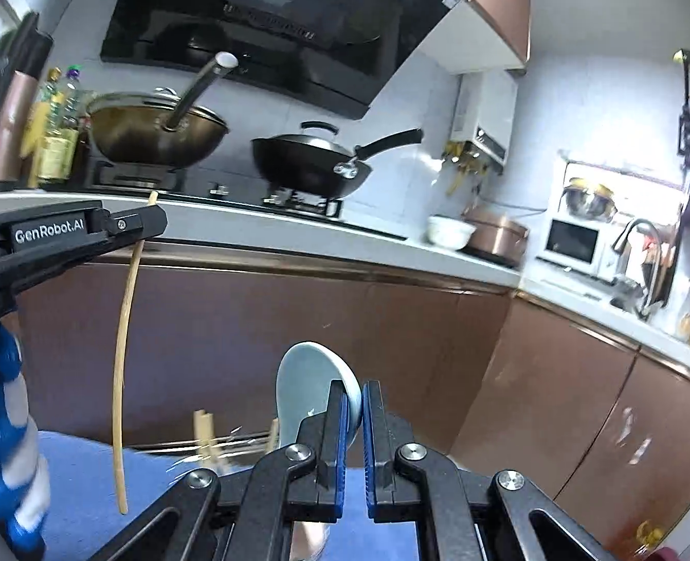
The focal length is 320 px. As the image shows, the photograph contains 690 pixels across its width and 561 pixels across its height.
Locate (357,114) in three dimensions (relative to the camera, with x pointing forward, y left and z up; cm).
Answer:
(99.6, -3.8, 58.1)

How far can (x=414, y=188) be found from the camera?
1.301 m

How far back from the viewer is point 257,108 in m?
0.865

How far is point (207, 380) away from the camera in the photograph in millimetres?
427

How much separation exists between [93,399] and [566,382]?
42.91 inches

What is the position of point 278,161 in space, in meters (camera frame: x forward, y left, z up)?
(0.680, 0.152, 0.274)

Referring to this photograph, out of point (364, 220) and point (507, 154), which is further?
point (507, 154)

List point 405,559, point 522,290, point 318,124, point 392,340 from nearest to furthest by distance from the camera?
point 405,559 < point 392,340 < point 318,124 < point 522,290

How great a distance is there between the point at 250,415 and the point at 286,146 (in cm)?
54.9

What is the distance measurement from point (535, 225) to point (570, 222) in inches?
7.63

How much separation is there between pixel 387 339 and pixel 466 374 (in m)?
0.405

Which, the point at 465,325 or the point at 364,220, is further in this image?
the point at 364,220

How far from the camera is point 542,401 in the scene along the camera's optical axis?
2.527 feet

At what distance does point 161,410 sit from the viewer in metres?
0.392

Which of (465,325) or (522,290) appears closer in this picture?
(465,325)

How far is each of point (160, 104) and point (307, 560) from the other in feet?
2.051

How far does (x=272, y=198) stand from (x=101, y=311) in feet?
1.620

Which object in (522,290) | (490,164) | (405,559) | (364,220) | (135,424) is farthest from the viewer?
(490,164)

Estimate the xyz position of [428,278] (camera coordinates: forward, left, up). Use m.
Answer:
(0.639, -0.171, 0.005)

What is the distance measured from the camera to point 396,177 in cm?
123.6

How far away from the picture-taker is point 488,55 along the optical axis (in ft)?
3.099

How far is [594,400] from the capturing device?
63.5cm

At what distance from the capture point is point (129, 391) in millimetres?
356
